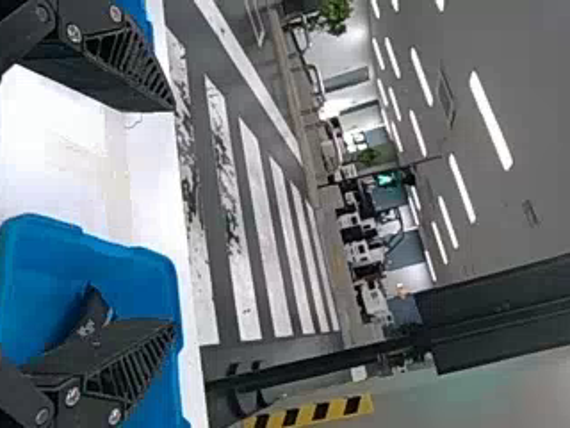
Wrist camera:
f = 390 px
**Question:** how far away is the packet at (89, 320) from pixel (227, 45)
Tell me briefly.
**Answer:** I get 449 cm.

**Question:** Report the depth difference of pixel (230, 22) with respect to the packet at (89, 320). Tell me briefly.
**Answer:** It's 449 cm deeper.

**Question:** Checking: how far is pixel (282, 362) from my camera right now? Tell me briefly.
**Answer:** Around 334 cm.

**Question:** Camera-to-pixel (556, 90) range? Tell me briefly.
**Answer:** That's 290 cm.

